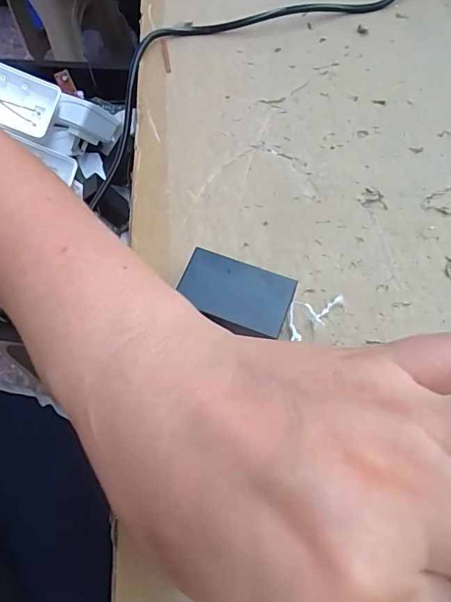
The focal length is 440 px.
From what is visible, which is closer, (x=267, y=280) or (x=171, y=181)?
(x=267, y=280)

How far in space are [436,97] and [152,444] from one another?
259 millimetres

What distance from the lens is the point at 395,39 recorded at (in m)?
0.28

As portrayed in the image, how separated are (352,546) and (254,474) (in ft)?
0.07

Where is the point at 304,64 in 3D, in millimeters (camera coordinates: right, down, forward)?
(50, -153, 272)

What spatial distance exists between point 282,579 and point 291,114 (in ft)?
0.77

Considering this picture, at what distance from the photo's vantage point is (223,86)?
0.875 feet

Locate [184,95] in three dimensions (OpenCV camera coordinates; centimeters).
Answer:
(-2.5, -13.0, 26.6)

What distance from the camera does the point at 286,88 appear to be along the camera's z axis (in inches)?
10.35

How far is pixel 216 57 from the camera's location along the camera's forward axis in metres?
0.28

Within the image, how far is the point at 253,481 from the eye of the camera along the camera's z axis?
0.332 ft

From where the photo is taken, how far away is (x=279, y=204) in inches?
9.03

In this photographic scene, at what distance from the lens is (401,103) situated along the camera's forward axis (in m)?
0.26

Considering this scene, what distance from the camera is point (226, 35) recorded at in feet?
0.93

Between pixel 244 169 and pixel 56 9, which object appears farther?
pixel 56 9

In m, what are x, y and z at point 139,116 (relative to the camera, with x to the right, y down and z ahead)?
(-0.052, -0.112, 0.257)

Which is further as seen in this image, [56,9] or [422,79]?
[56,9]

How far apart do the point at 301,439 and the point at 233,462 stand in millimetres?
16

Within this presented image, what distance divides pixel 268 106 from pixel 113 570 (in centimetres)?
24.2

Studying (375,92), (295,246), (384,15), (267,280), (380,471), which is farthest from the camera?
(384,15)

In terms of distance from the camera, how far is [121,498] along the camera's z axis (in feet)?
0.38

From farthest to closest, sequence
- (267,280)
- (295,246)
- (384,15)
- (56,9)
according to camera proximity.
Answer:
(56,9)
(384,15)
(295,246)
(267,280)
